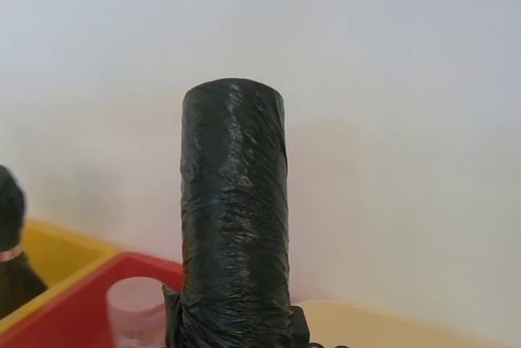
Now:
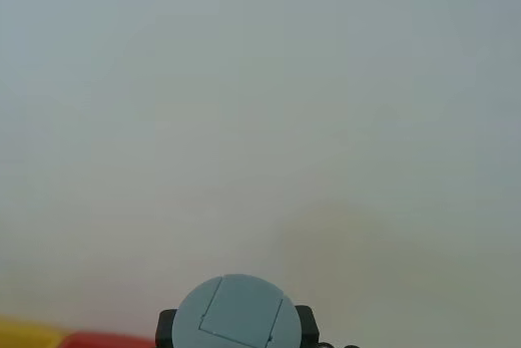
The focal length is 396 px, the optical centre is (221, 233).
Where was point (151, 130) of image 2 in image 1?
[288, 50]
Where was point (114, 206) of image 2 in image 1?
hidden
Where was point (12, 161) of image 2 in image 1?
[130, 61]
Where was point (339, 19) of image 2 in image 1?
out of view
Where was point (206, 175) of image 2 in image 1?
[327, 104]
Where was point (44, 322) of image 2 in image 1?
[95, 239]
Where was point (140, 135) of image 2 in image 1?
[275, 53]
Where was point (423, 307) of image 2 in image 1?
[501, 278]
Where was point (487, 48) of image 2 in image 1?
out of view
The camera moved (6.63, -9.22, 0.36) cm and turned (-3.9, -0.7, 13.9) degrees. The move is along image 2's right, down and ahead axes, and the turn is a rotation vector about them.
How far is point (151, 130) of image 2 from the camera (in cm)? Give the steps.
Same point in image 1: (288, 50)
Lens distortion: small
With the camera's turn undone = (288, 50) rotated by (3.9, 0.7, -13.9) degrees = (244, 4)
Parallax in y = 4 − 130 = -126 px
Pixels from centre = 4 − 233 = -229 px
Depth = (focal length × move down − pixels from centre × move ahead) / parallax = (396 × (-9.22) − (-229) × 0.36) / (-126) = (-3651.12 − (-82.44)) / (-126) = -3568.68 / (-126) = 28.3 cm
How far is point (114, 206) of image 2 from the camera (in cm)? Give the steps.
Same point in image 1: hidden, so can't triangulate
Depth by eye ≈ 33.1 cm
